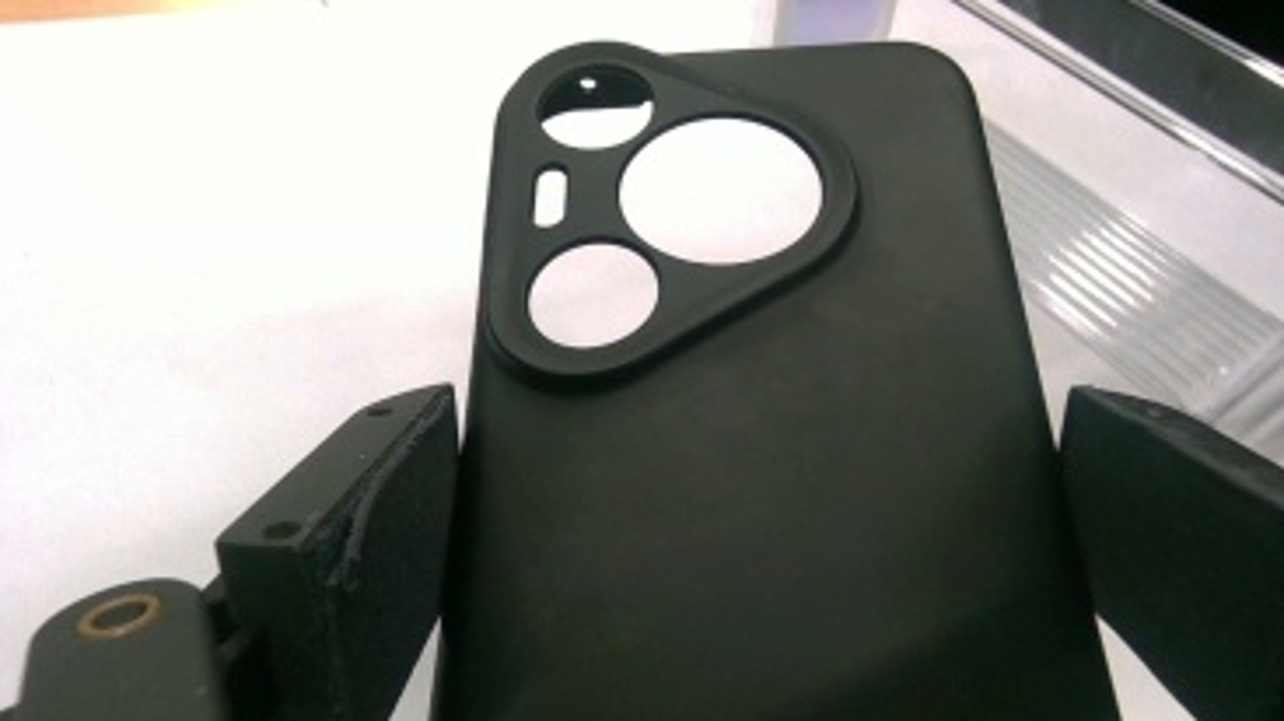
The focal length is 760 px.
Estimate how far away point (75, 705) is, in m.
0.052
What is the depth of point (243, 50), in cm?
29.2
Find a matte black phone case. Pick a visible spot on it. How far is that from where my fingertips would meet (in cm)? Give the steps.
Where the fingertips would meet: at (743, 470), depth: about 11.4 cm
Matte black phone case: at (774, 649), depth: about 8.4 cm
Ahead = object depth - fingertip depth = 8.4 - 11.4 = -3.0 cm
Right of the fingertips: about 0.1 cm
Down from the fingertips: about 1.8 cm
Total distance = sqrt(ahead^2 + right^2 + down^2) = sqrt((-3.0)^2 + 0.1^2 + 1.8^2) = 3.5 cm
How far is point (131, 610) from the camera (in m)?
0.064
